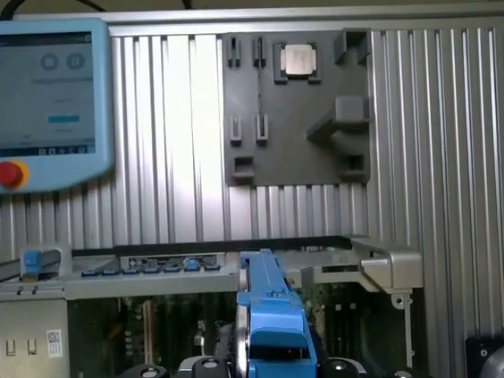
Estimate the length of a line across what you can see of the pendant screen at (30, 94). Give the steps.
Actual size ≈ 22.5 cm
Edges: (28, 20), (33, 192)
Apparent size = sqrt((33 - 28)^2 + (192 - 20)^2) = 172 px
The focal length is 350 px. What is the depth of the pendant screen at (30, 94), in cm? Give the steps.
Distance from the camera = focal length * actual size / apparent size = 350 * 22.5 / 172 = 45.8 cm
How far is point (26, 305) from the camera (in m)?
0.327
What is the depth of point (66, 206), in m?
0.489
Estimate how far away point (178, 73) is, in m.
0.498
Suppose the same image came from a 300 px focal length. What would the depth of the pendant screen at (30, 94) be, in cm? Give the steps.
Distance from the camera = focal length * actual size / apparent size = 300 * 22.5 / 172 = 39.2 cm
